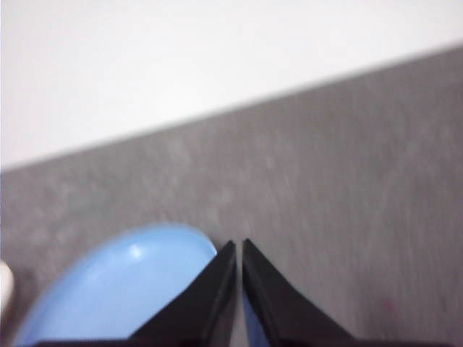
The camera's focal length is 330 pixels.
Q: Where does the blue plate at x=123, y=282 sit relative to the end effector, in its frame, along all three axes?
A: Shift 123mm left, 166mm down and 183mm forward.
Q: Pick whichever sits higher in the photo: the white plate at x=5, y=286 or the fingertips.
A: The fingertips are higher in the photo.
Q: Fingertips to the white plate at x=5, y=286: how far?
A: Around 395mm to the white plate at x=5, y=286.
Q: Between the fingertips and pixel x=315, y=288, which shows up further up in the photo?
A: In the photo, the fingertips appear further up.
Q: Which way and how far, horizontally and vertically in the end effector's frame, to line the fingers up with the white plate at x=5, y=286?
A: Move the gripper 275mm left and 194mm down.
